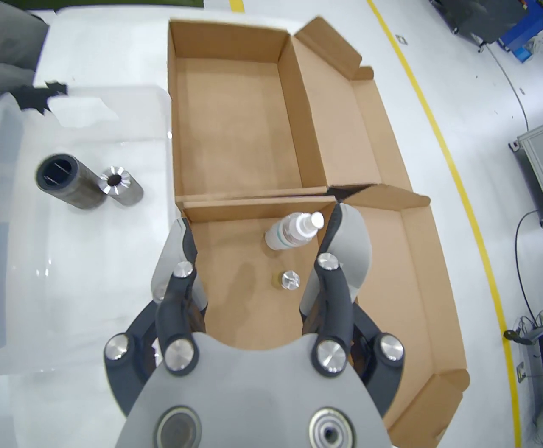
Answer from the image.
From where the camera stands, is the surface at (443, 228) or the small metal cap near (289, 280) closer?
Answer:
The small metal cap near (289, 280).
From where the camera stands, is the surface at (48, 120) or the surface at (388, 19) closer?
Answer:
The surface at (48, 120).
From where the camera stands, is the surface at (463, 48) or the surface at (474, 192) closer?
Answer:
The surface at (474, 192).
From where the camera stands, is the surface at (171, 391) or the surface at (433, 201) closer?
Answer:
The surface at (171, 391).
